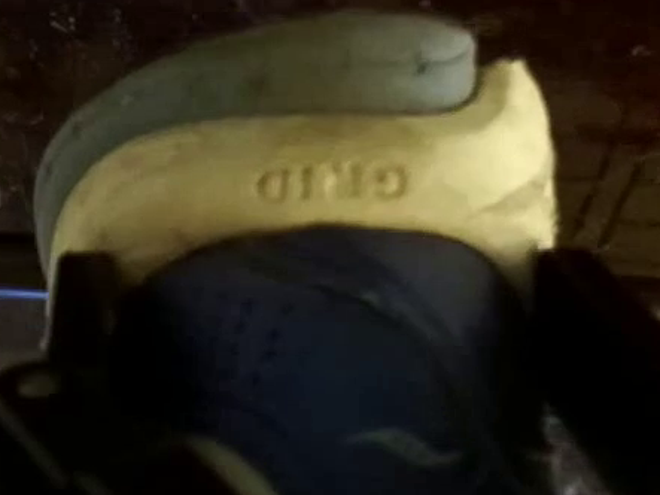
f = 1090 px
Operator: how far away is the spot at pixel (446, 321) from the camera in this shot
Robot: About 15.8 cm from the camera.
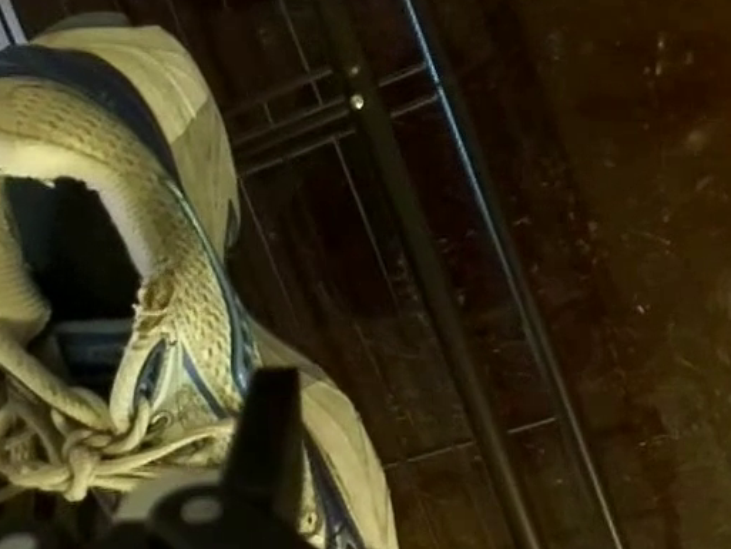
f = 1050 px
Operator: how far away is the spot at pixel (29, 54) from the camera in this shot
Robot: About 33.8 cm from the camera.
